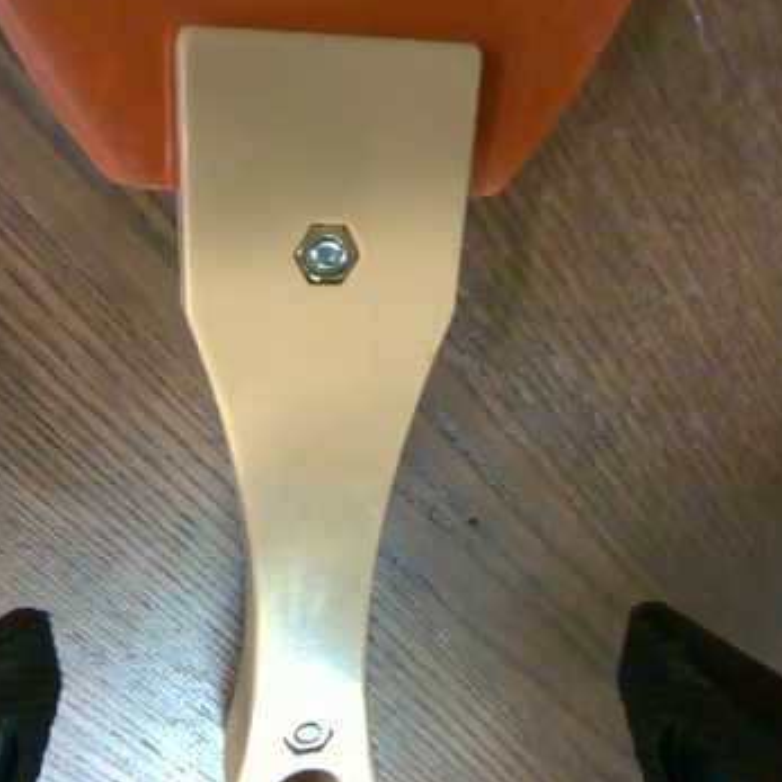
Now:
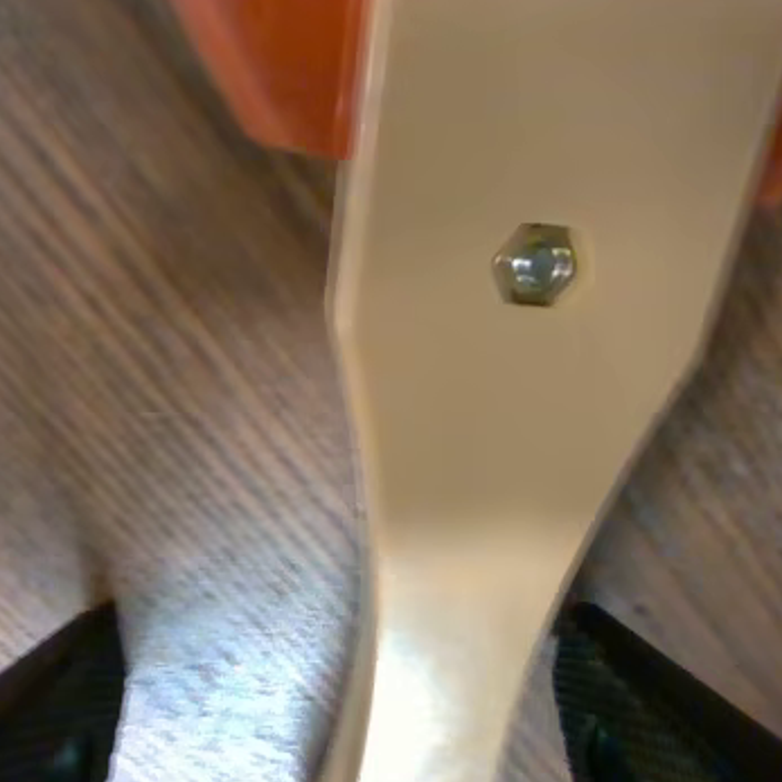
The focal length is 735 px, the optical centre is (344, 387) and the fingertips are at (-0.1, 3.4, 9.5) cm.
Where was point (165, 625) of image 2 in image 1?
[88, 581]
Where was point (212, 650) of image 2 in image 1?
[130, 597]
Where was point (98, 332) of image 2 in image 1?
[3, 340]
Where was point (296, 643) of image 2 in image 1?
[199, 583]
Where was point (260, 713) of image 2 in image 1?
[177, 649]
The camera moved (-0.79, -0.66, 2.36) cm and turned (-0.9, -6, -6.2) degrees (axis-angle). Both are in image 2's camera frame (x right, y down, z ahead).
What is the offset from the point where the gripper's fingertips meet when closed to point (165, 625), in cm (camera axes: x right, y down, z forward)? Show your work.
Match in image 1: (88, 581)
Lens distortion: small
Corrected for the turn = (88, 581) rotated by (0.9, 6, 6.2) degrees = (154, 539)
Disparity in y = 539 - 625 = -86 px
Pixels from centre = 539 - 387 = 152 px
Depth = (focal length × move down - pixels from centre × move ahead) / disparity = (735 × (-0.66) - 152 × 2.36) / (-86) = (-485.1 - 358.72) / (-86) = -843.82 / (-86) = 9.8 cm
Right of the camera = (x - centre x) × depth / focal length = (165 - 344) × 9.8 / 735 = -2.4 cm
Down from the camera = (y - centre y) × depth / focal length = (625 - 387) × 9.8 / 735 = 3.2 cm
From the fingertips = (right, down, depth) - fingertips = (-2.4, 3.2, 9.8) - (-0.1, 3.4, 9.5) = (-2.3, -0.2, 0.3) cm
Would the fingertips close on that exact spot? maybe
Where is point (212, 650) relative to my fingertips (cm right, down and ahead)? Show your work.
Match in image 1: (130, 597)
Lens distortion: small
Corrected for the turn = (130, 597) rotated by (0.9, 6, 6.2) degrees = (192, 560)
Disparity in y = 560 - 650 = -90 px
Pixels from centre = 560 - 387 = 173 px
Depth = (focal length × move down - pixels from centre × move ahead) / disparity = (735 × (-0.66) - 173 × 2.36) / (-90) = (-485.1 - 408.28) / (-90) = -893.38 / (-90) = 9.9 cm
Right of the camera = (x - centre x) × depth / focal length = (212 - 344) × 9.9 / 735 = -1.8 cm
Down from the camera = (y - centre y) × depth / focal length = (650 - 387) × 9.9 / 735 = 3.5 cm
From the fingertips = (right, down, depth) - fingertips = (-1.8, 3.5, 9.9) - (-0.1, 3.4, 9.5) = (-1.7, 0.1, 0.4) cm
Would the fingertips close on that exact spot? yes
